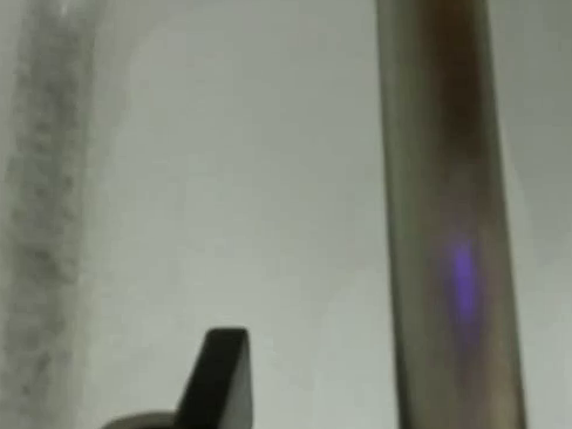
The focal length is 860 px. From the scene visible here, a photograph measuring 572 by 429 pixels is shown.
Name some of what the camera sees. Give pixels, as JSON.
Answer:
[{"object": "bar", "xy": [448, 137]}]

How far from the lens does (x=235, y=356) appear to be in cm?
14.1

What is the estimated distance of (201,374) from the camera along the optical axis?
135mm

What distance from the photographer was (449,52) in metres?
0.144

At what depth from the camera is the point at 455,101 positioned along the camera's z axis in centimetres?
14.1
